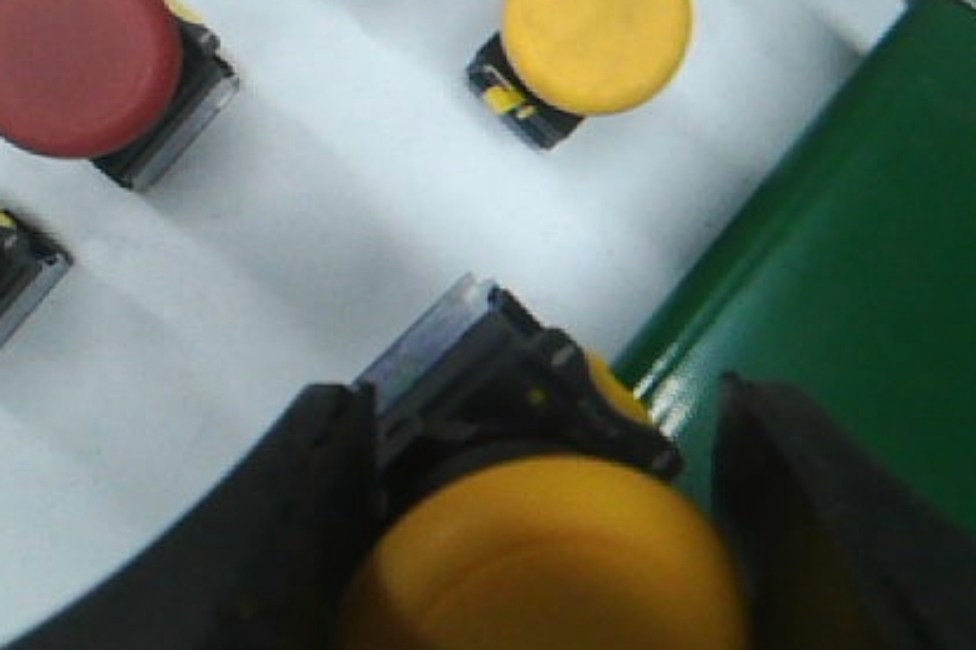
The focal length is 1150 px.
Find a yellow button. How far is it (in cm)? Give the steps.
Location: (599, 1)
Endpoints: (503, 19), (690, 19)
Size in pixels = 690 - 503 = 187 px
Physical size: about 3.7 cm
Distance from the camera = focal length * physical size / size in pixels = 1150 * 3.7 / 187 = 22.8 cm
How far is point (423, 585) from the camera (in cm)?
9.7
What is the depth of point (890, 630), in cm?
7.8
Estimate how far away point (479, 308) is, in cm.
15.8
